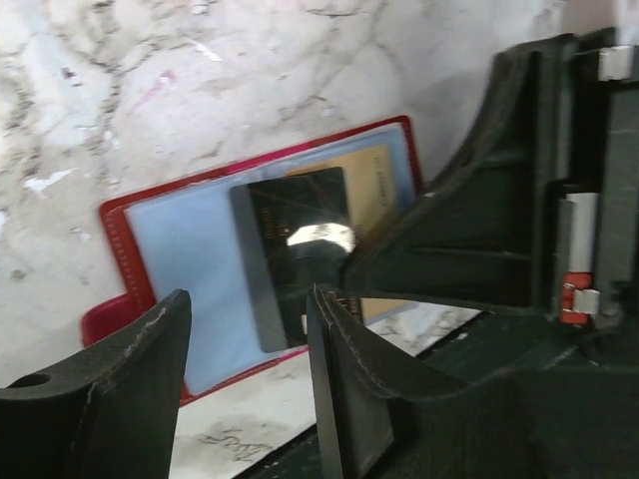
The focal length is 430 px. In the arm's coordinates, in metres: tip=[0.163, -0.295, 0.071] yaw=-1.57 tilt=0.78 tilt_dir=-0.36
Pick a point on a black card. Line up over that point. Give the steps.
Black card: at (298, 202)
Going straight down, the gripper lands at: (216, 268)
Offset right in the image ~ 0.038 m
Offset up in the image ~ 0.030 m
Image right, in the arm's axes = (cos(yaw), sin(yaw)) = (cos(-1.57), sin(-1.57)) = (0.001, -1.000)
Image up, in the arm's axes = (-sin(yaw), cos(yaw)) = (1.000, 0.001)
Move = offset right * image right + offset up * image up = 0.038 * (0.001, -1.000) + 0.030 * (1.000, 0.001) = (0.030, -0.038) m
Goal = tip + move = (0.163, -0.295) + (0.030, -0.038) = (0.193, -0.333) m
Length of the move = sqrt(0.030**2 + (-0.038)**2) = 0.048 m
Lined up before the move (within 0.02 m)? 0.048 >= 0.02, so no
